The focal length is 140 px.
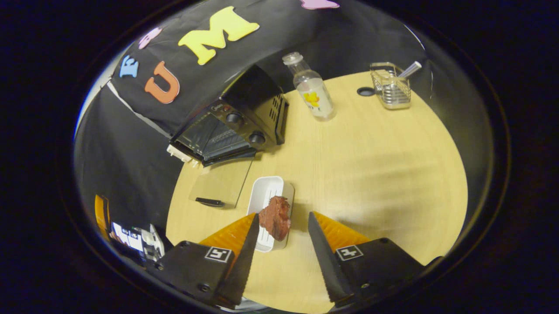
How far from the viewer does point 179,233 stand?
457mm

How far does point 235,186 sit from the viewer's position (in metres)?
0.376

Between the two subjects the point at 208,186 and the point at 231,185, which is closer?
the point at 231,185

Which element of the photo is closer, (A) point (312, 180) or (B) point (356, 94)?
(A) point (312, 180)

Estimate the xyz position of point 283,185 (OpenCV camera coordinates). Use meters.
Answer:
(0.005, 0.048, 0.232)

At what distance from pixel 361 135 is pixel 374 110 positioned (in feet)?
0.343

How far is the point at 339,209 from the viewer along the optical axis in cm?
21.0

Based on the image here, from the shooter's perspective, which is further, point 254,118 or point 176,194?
point 176,194

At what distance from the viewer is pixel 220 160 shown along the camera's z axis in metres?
0.444

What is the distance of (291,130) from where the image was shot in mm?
381

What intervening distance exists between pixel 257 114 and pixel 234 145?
0.534 ft

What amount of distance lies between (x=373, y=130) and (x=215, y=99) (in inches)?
12.96

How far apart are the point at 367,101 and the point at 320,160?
0.239 metres

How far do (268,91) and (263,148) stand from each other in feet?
0.614

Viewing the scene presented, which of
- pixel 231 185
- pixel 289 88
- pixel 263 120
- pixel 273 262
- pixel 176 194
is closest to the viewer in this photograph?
pixel 273 262

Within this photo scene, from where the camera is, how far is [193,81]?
50.2cm

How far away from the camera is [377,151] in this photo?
22.5 cm

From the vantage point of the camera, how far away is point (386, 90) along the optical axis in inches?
8.46

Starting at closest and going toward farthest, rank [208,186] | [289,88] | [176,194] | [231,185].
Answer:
[231,185] → [208,186] → [289,88] → [176,194]

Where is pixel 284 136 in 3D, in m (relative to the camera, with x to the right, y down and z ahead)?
(0.010, -0.076, 0.382)

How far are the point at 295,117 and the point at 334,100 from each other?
0.446 ft

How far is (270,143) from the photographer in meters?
0.333

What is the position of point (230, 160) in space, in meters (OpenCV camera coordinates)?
(-0.174, 0.001, 0.463)
